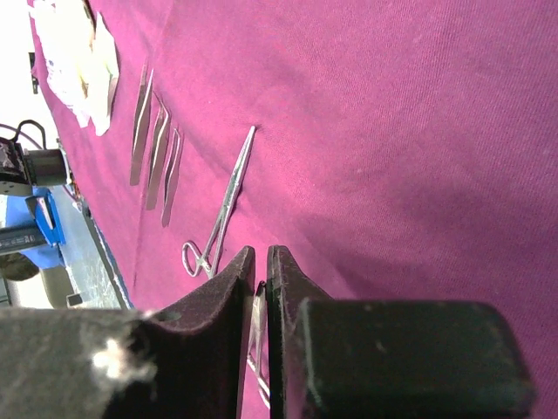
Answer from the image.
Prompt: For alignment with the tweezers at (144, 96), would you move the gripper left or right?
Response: Left.

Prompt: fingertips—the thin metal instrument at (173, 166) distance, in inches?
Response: 6.1 inches.

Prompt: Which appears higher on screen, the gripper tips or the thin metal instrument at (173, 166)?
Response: The thin metal instrument at (173, 166).

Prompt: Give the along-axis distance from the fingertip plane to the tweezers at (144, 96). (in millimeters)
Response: 181 millimeters.

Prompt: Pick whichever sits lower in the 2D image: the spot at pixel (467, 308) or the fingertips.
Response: The spot at pixel (467, 308).

